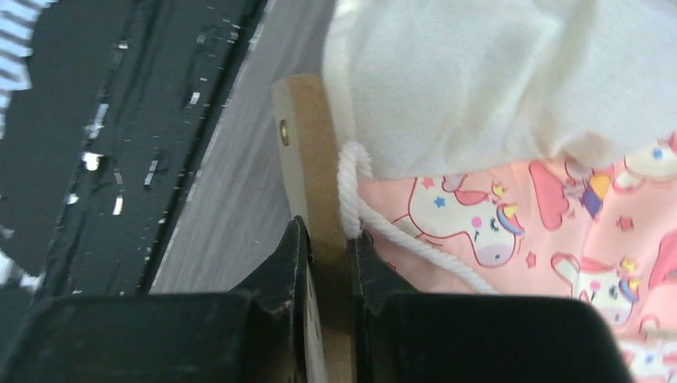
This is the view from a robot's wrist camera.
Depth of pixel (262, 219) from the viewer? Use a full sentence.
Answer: The distance from the camera to pixel (262, 219) is 265 millimeters.
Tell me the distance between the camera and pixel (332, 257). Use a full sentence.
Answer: The photo places pixel (332, 257) at a depth of 120 millimeters.
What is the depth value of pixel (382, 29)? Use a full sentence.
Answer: The distance from the camera to pixel (382, 29) is 170 millimeters.
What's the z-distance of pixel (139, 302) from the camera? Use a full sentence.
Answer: The depth of pixel (139, 302) is 34 millimeters.
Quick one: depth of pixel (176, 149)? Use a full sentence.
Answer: Looking through the camera, pixel (176, 149) is about 239 millimeters away.
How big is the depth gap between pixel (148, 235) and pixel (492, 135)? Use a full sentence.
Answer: Relative to pixel (492, 135), pixel (148, 235) is further back by 77 millimeters.
